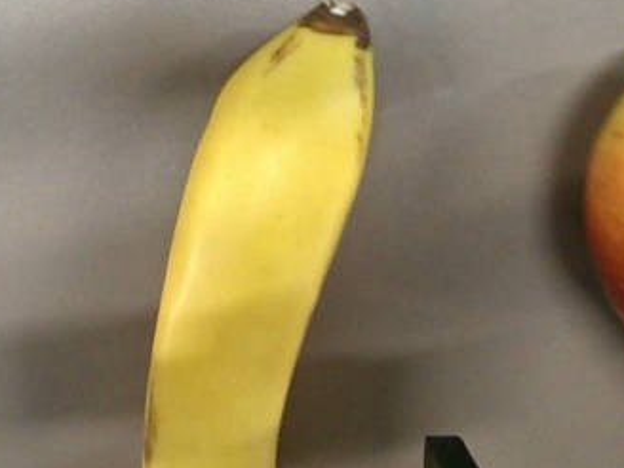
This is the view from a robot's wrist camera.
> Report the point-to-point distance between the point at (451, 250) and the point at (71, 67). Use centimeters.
10.5 centimeters.
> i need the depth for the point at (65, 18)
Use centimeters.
16.4 centimeters.
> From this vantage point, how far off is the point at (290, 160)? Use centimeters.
14.6 centimeters.
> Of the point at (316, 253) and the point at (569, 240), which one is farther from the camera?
The point at (569, 240).
